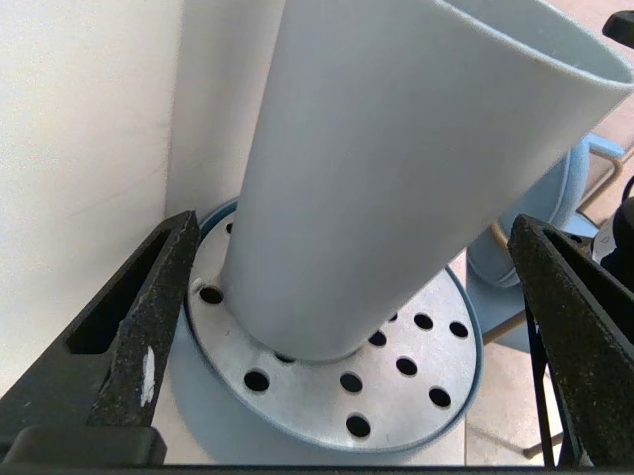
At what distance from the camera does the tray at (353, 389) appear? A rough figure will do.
6 inches, roughly.

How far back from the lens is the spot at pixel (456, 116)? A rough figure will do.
Close to 3 inches.

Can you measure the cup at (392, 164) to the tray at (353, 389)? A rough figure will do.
About 4 inches.

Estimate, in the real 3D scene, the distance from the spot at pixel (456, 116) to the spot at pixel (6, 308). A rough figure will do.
Straight line: 5 inches.

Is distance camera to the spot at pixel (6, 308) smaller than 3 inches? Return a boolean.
False

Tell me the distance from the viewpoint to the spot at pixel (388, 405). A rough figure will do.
Depth: 6 inches.

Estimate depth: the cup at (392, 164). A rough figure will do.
The cup at (392, 164) sits about 3 inches away.

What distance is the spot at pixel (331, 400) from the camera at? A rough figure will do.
Somewhere near 5 inches.

